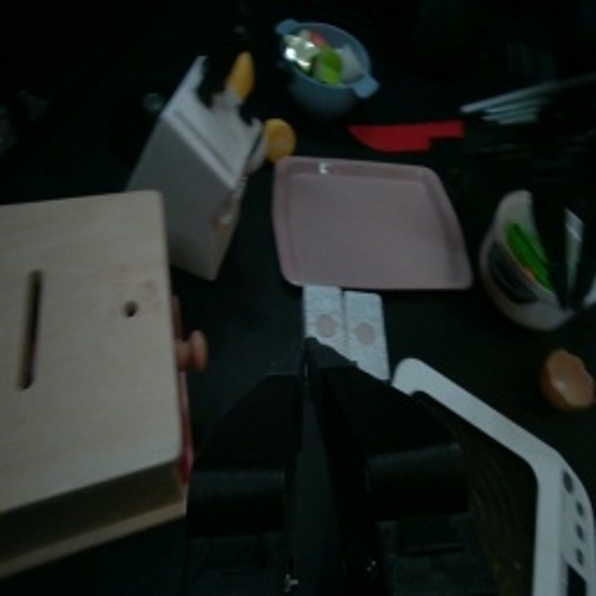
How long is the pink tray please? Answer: roughly 24.6 cm
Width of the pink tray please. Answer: roughly 16.5 cm
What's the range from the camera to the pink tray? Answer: roughly 47.4 cm
